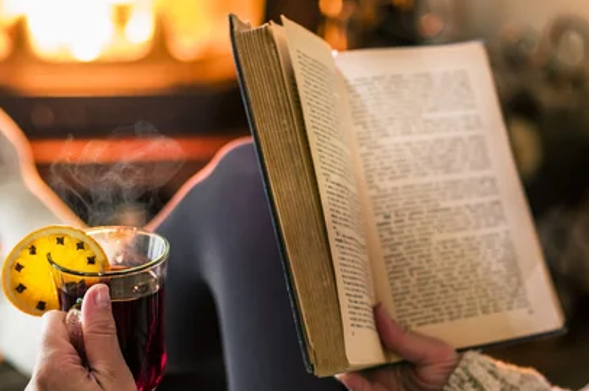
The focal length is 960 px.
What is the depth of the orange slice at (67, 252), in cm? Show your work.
Endpoints: (8, 300), (89, 235)
Actual size ≈ 7.4 cm
Apparent size = √((89 - 8)² + (300 - 235)²) = 104 px
Distance from the camera = focal length · actual size / apparent size = 960 · 7.4 / 104 = 68.3 cm
